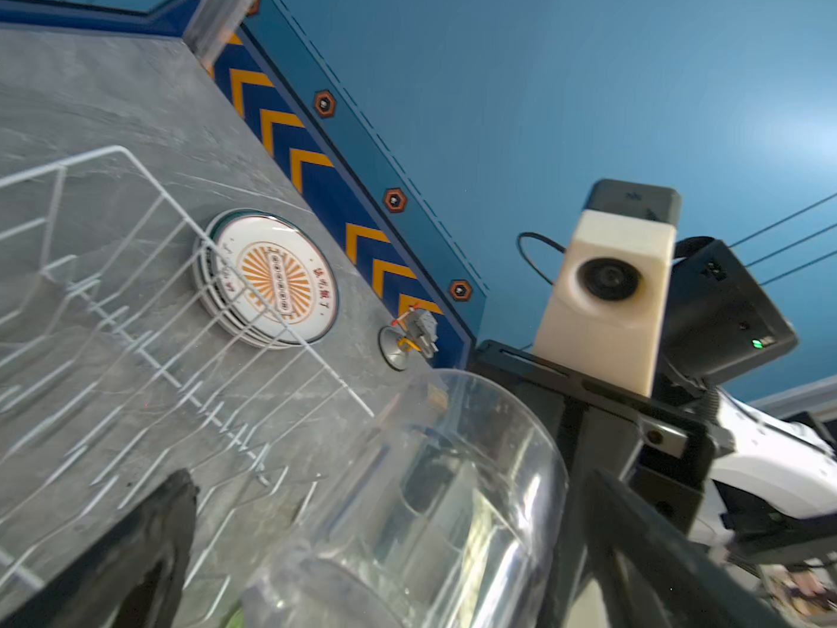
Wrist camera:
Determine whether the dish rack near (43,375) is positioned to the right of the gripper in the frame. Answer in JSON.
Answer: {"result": false}
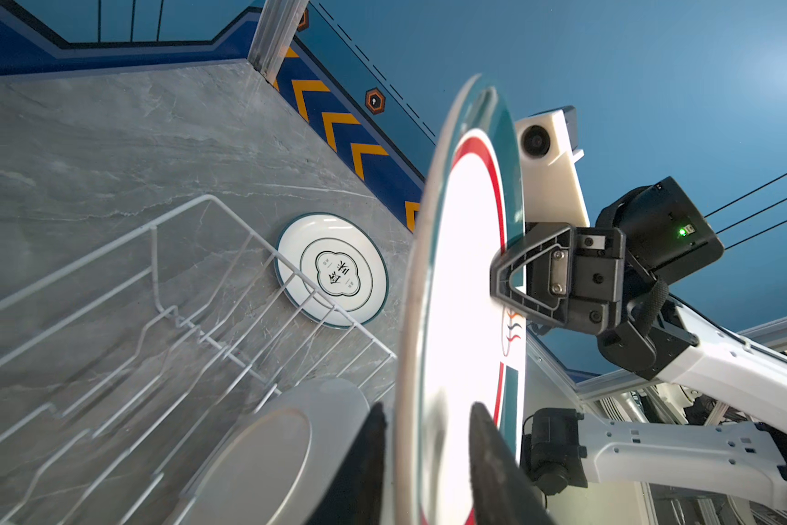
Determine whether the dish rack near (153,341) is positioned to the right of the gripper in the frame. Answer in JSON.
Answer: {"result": false}
